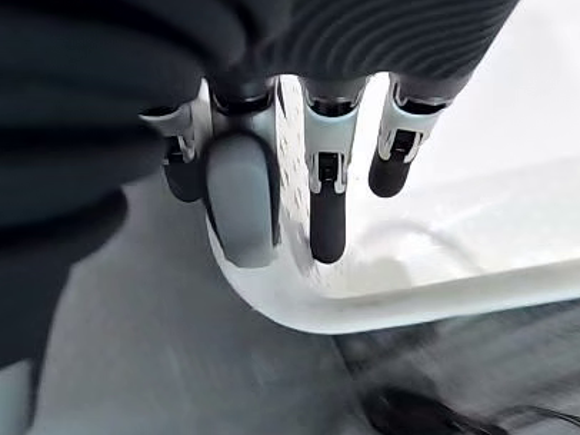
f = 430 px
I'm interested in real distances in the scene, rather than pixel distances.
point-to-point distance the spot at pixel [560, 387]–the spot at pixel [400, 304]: 558 millimetres
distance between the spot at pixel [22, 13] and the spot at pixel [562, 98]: 238 millimetres
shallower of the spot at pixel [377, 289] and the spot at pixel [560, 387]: The spot at pixel [377, 289]
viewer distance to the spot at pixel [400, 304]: 134 millimetres
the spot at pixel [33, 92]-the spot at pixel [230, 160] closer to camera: The spot at pixel [33, 92]
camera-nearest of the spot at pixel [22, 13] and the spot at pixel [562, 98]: The spot at pixel [22, 13]
